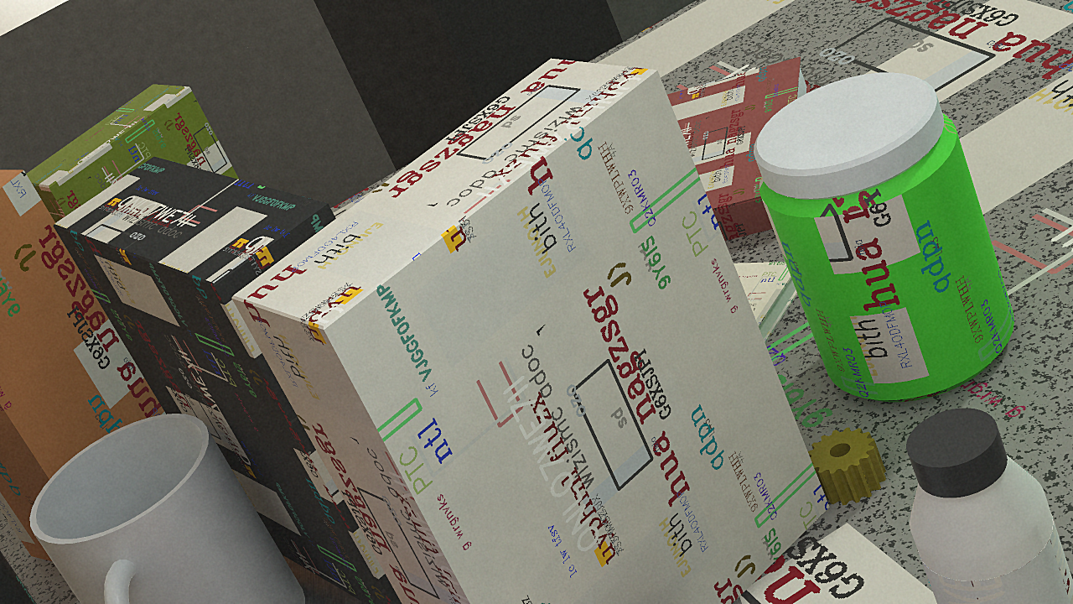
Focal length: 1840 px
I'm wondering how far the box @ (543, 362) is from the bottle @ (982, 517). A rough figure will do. about 160 mm
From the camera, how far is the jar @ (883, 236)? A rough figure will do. about 749 mm
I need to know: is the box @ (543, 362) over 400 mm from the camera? yes
